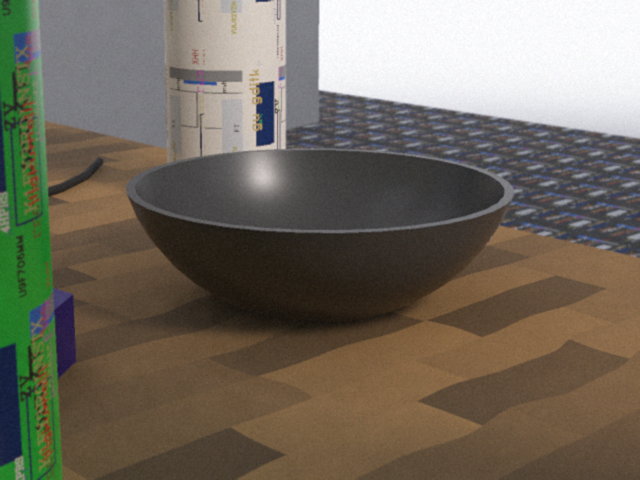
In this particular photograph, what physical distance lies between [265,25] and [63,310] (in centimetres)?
21.4

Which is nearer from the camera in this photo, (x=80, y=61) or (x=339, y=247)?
(x=339, y=247)

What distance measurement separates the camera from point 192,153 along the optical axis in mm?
517

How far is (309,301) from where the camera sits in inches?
13.97

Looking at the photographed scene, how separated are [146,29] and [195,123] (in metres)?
4.054

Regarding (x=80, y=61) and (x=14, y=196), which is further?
(x=80, y=61)

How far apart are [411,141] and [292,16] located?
780mm

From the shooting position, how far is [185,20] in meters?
0.503

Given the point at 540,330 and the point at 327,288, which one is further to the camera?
the point at 540,330

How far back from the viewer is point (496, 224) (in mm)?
371

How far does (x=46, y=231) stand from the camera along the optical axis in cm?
23.0

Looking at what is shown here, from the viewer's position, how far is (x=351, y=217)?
445 mm

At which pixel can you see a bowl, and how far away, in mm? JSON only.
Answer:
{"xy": [319, 201], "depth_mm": 449}

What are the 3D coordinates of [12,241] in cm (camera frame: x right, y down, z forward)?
(-5.6, 0.0, 21.7)

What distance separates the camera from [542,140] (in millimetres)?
5174

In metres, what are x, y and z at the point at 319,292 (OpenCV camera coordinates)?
(0.000, 0.015, 0.350)

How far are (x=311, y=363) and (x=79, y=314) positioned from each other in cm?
8.6

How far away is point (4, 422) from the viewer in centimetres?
22.2
